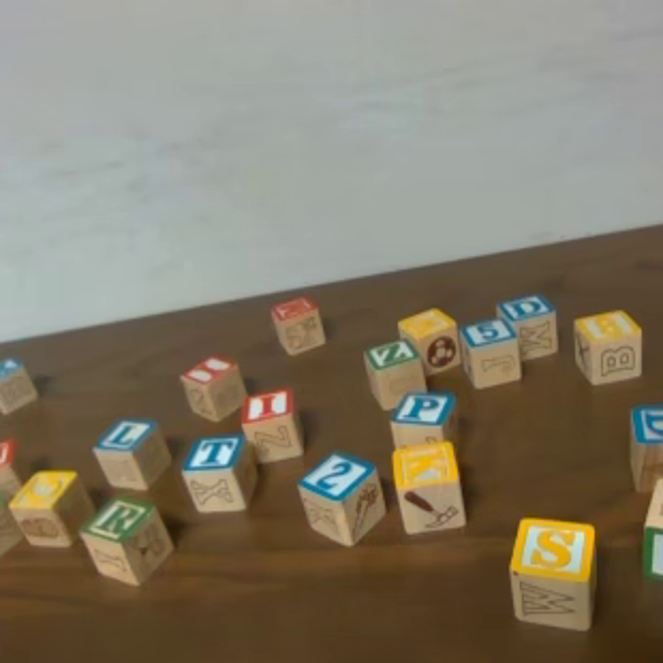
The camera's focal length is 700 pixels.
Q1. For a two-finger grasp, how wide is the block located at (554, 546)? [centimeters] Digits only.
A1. 3

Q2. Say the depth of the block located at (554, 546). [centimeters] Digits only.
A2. 28

